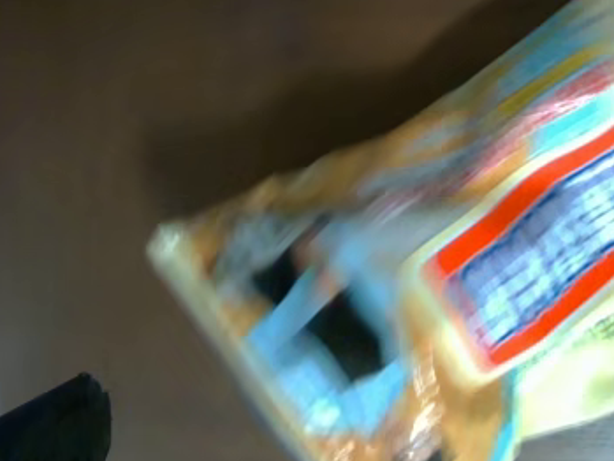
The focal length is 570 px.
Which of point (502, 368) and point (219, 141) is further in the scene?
point (219, 141)

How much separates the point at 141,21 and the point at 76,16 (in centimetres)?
2.4

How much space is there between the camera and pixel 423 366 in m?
0.14

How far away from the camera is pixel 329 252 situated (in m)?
0.15

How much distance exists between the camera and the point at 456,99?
6.33 inches

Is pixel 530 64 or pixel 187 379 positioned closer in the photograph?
pixel 530 64

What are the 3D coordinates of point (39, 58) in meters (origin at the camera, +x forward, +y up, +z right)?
(0.212, 0.061, -0.094)

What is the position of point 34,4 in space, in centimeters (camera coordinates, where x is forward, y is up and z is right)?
(20.8, 7.9, -9.5)

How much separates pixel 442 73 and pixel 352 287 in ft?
0.28

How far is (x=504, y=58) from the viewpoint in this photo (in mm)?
161

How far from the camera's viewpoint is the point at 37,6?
20.8 centimetres

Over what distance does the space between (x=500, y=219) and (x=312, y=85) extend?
8.3cm

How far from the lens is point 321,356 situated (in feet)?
0.48

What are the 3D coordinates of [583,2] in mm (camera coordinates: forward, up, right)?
(152, 66, 79)

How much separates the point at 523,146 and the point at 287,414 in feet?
0.30

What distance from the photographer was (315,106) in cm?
19.5

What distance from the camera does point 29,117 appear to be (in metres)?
0.22

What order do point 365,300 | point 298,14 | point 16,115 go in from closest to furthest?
1. point 365,300
2. point 298,14
3. point 16,115

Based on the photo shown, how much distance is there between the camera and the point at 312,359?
0.15m

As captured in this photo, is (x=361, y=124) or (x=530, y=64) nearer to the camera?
(x=530, y=64)

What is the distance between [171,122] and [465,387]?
0.435 feet

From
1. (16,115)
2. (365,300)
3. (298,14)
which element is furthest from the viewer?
(16,115)

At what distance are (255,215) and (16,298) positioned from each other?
0.12 meters
